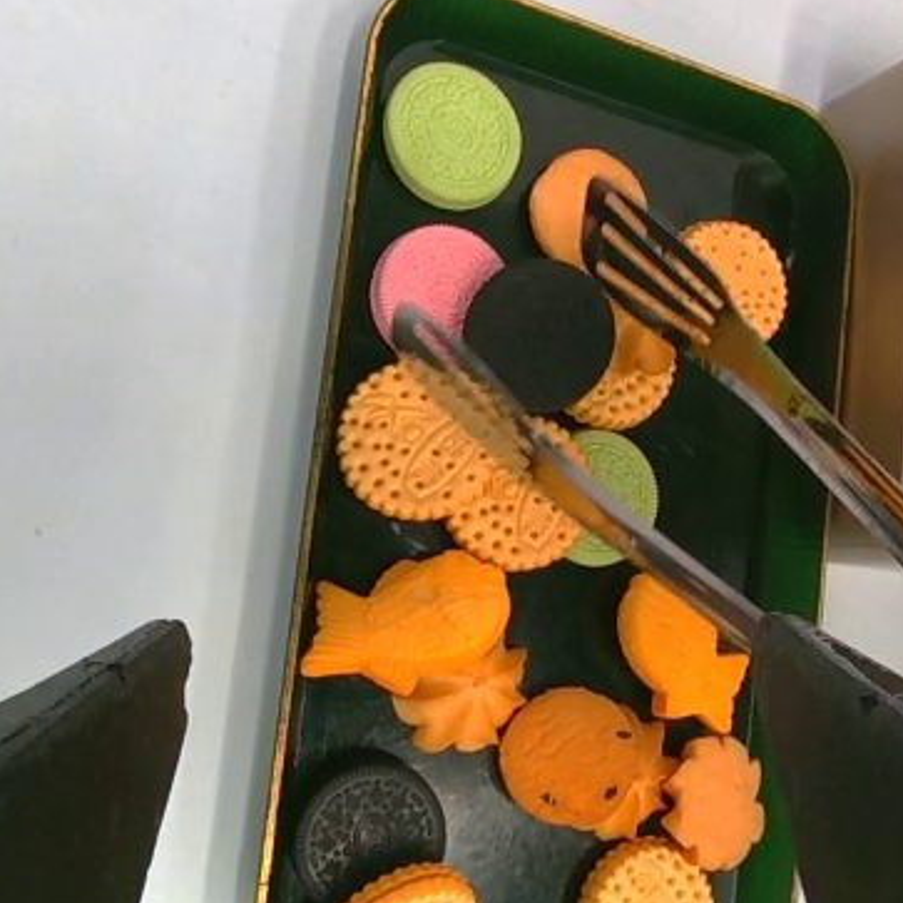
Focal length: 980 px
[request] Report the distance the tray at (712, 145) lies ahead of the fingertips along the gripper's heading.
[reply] 9.6 inches
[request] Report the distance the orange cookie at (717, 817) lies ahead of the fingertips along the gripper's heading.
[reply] 1.8 inches
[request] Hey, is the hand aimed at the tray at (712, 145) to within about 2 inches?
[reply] Nope
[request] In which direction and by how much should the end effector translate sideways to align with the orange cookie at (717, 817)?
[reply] Right: 3.1 inches
